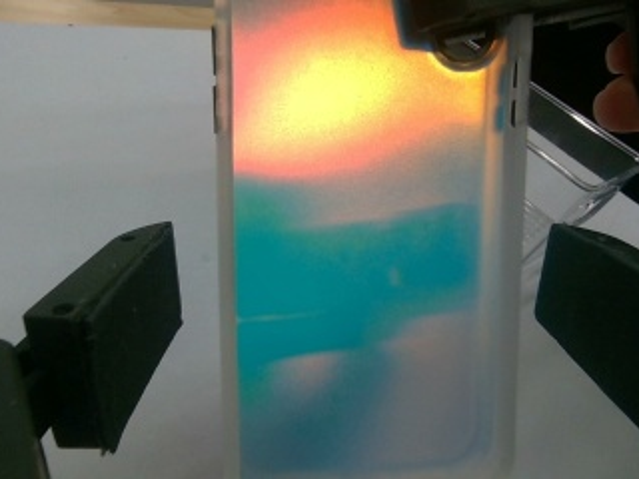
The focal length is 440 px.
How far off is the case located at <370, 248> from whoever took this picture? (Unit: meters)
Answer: 0.105
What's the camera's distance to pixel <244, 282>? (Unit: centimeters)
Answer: 10.1
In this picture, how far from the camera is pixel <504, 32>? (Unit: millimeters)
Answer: 106
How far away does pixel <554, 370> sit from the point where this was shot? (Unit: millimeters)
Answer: 233
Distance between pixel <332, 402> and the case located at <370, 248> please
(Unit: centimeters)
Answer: 3.9
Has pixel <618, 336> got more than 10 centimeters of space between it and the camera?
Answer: nope
